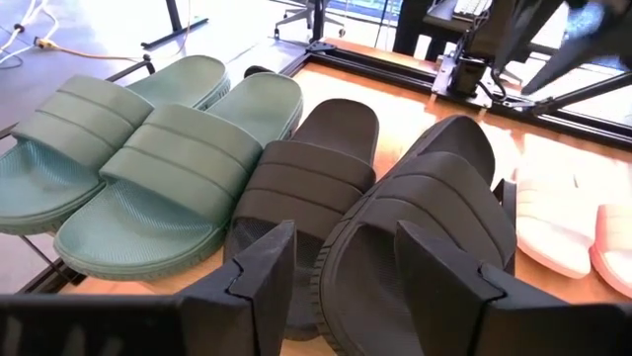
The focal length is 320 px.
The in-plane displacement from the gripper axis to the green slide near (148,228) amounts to 119 millimetres to the left and 43 millimetres down.
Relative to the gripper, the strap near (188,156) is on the left.
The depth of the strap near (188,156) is 210 millimetres.
